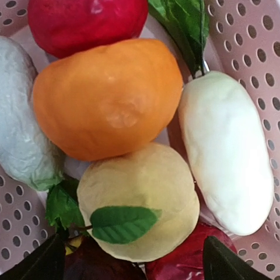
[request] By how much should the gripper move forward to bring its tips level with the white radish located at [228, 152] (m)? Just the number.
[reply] 0.028
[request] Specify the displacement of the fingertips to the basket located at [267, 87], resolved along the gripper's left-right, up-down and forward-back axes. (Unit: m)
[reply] right 0.079 / up 0.079 / forward 0.038
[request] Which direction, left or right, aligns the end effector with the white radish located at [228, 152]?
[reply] right
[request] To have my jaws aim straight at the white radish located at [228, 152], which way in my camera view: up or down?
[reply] up
